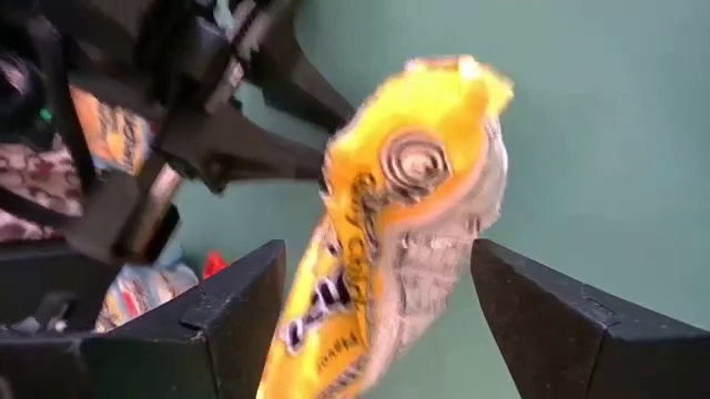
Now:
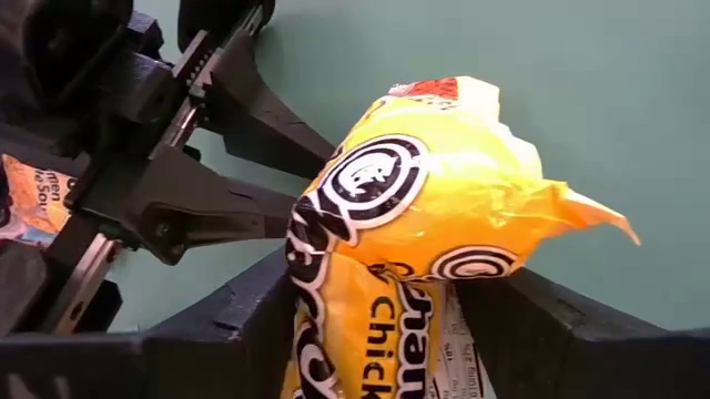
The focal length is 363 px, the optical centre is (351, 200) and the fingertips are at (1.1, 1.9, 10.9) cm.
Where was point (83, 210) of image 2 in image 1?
[162, 150]
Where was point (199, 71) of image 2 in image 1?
[246, 34]
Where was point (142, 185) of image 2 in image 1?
[203, 133]
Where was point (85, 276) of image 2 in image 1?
[161, 200]
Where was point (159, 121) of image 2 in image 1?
[215, 78]
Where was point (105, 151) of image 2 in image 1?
[174, 102]
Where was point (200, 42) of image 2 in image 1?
[249, 12]
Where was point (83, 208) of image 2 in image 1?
[162, 149]
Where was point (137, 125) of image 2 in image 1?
[199, 84]
